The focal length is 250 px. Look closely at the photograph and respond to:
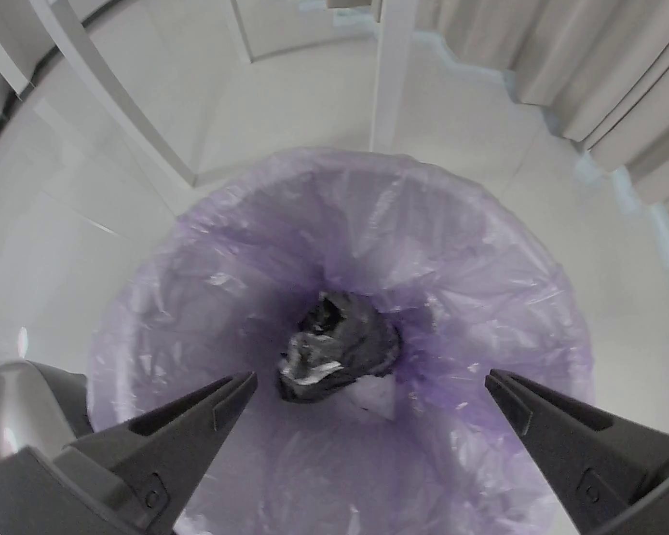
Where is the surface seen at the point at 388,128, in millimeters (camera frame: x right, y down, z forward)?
(55, -149, 240)

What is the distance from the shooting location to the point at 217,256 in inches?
5.15

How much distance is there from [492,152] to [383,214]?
0.413 metres

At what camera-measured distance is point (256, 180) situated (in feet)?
0.378

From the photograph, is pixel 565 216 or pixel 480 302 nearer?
pixel 480 302

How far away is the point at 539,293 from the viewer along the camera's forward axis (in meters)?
0.099

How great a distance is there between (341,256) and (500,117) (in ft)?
1.725

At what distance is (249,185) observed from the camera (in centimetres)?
11.5

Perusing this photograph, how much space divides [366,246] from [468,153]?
1.236ft

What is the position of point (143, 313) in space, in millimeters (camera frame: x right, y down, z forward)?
(-95, 23, 109)

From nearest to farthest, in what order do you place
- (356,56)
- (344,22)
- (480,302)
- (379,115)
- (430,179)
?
(430,179) < (480,302) < (379,115) < (356,56) < (344,22)

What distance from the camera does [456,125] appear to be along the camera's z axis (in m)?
0.402

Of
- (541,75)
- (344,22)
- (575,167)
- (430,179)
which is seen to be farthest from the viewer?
(344,22)

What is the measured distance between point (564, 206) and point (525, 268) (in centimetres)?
42.9

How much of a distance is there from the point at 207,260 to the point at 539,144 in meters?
0.611

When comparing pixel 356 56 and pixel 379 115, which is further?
pixel 356 56

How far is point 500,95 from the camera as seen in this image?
1.387 feet

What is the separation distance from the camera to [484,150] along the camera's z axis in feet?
1.258

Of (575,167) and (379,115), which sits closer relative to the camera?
(379,115)

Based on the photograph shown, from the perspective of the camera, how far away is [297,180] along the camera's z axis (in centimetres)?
11.8

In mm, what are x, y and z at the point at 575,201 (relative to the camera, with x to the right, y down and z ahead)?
(469, -125, 343)

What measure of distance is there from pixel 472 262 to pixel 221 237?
0.134 meters

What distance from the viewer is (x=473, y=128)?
39.9cm
